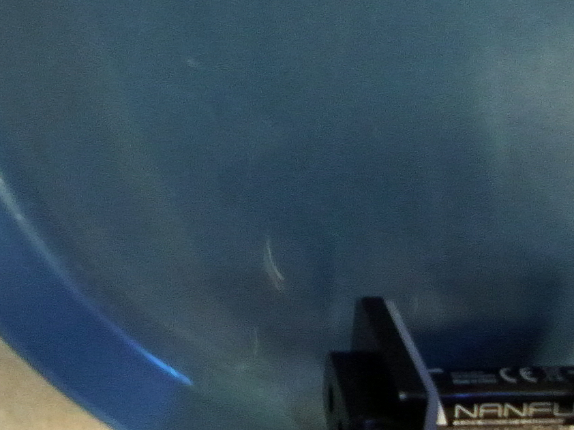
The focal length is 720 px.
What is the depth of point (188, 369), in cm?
17.8
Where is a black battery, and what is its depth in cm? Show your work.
Pixel: (508, 396)
Endpoints: (514, 367), (515, 425)
Apparent span = sqrt((515 - 514)**2 + (425 - 367)**2) = 58 px
Physical span ~ 1.3 cm
Depth = focal length * physical span / apparent span = 720 * 1.3 / 58 = 16.1 cm
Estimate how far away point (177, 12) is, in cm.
14.0
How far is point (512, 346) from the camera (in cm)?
17.2
